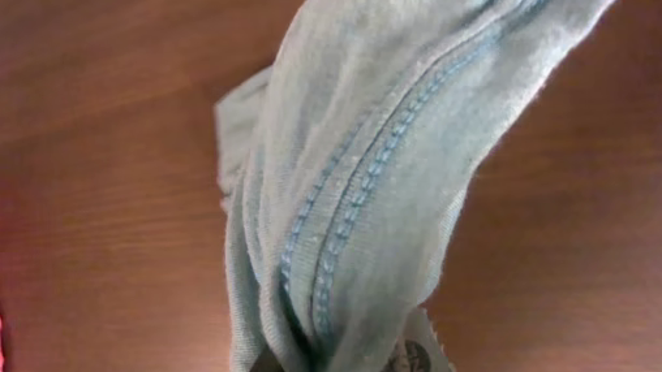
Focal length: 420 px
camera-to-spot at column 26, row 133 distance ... 13 in
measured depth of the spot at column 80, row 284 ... 13 in
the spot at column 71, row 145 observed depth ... 12 in
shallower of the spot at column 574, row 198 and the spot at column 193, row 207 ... The spot at column 574, row 198
